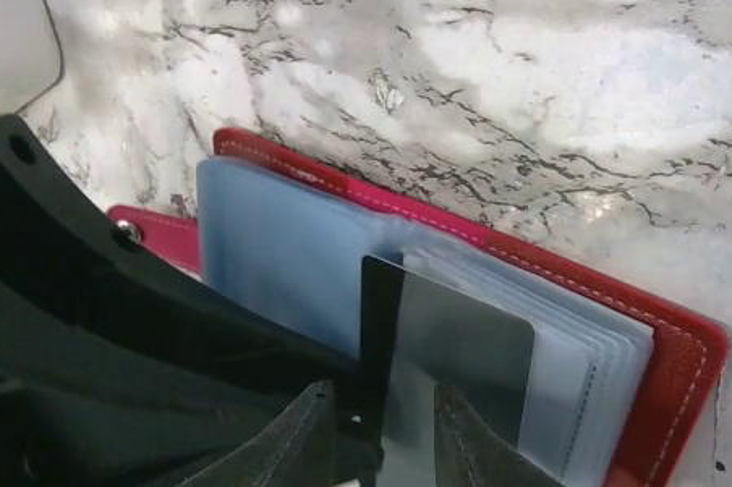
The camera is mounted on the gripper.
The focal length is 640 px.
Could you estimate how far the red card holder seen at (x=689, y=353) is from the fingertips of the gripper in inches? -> 2.6 inches in a straight line.
